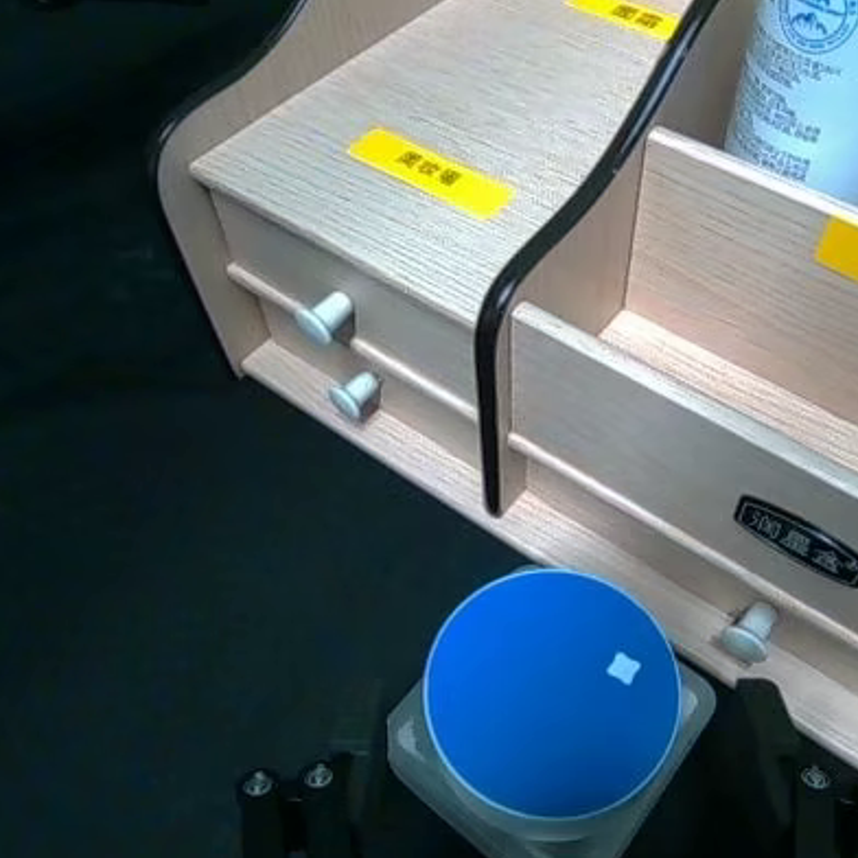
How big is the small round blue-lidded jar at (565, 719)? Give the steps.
Physical span ≈ 5.4 cm
Edge pixels: (475, 592), (626, 805)
Span in pixels = √((626 - 475)² + (805 - 592)²) = 261 px
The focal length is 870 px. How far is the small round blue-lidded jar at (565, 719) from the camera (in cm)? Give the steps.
Distance = focal length × physical span / span in pixels = 870 × 5.4 / 261 = 18.0 cm
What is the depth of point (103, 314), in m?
0.317
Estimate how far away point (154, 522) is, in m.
0.264
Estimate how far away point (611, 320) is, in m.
0.252
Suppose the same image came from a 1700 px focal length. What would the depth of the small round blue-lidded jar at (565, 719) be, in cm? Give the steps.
Distance = focal length × physical span / span in pixels = 1700 × 5.4 / 261 = 35.2 cm
